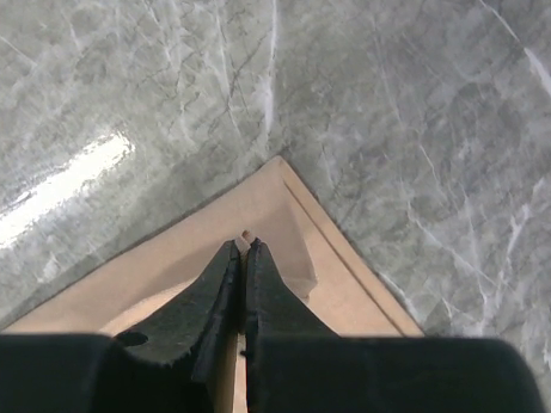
In the depth comparison of the surface at (524, 352) and the surface at (463, 347), the closer one is the surface at (463, 347).
Relative to the camera, the surface at (53, 330) sits at a depth of 0.251 meters.
The surface at (463, 347) lies at a distance from the surface at (524, 352) of about 0.274 meters.
From the lens, the surface at (234, 217) is about 0.239 meters away.
Between the surface at (53, 330) and the surface at (311, 189), the distance is 0.158 meters.
Looking through the camera, the surface at (311, 189) is about 0.238 meters away.
Looking through the camera, the surface at (548, 96) is about 0.231 meters away.
The surface at (457, 164) lies at roughly 0.238 meters from the camera.
